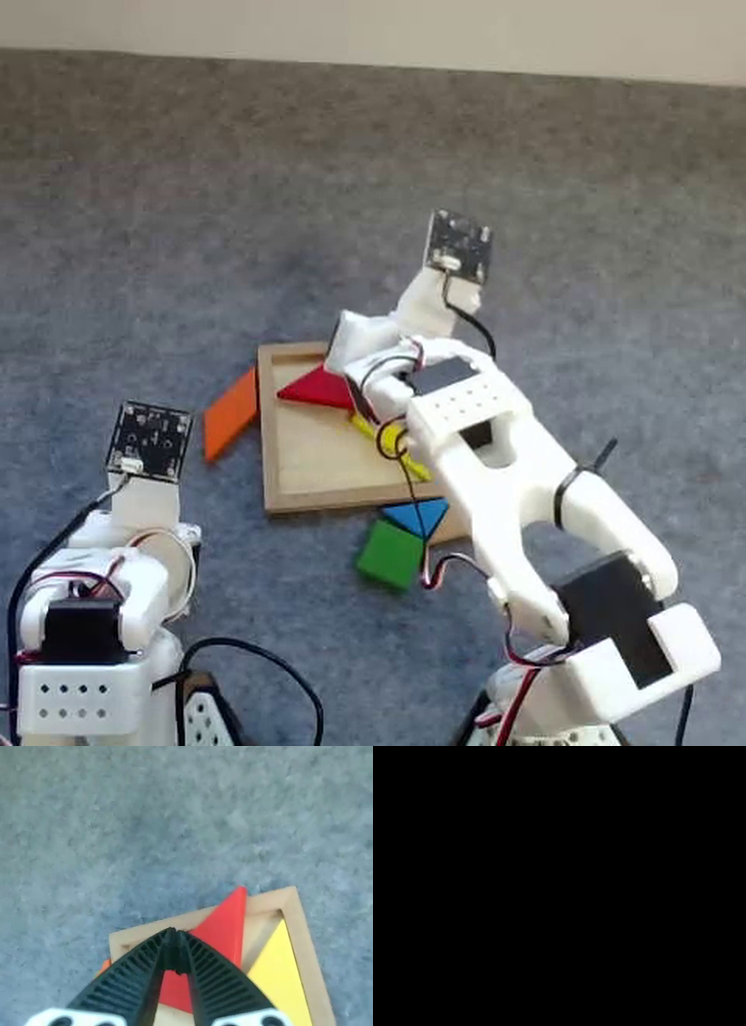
Say which is nearer to the lens: point (154, 991) or point (338, 937).
=> point (154, 991)
depth check: point (64, 979) vs point (264, 842), which is farther
=> point (64, 979)
which of point (257, 837) and point (75, 822) does the camera see from farther away
=> point (75, 822)
Work out how far point (346, 796) is from the camera's viewpoint. Measure in centimetres.
=> 14.2
Compute the norm of the vector from point (346, 796) to point (64, 979). Measure in centimetres.
=> 22.2
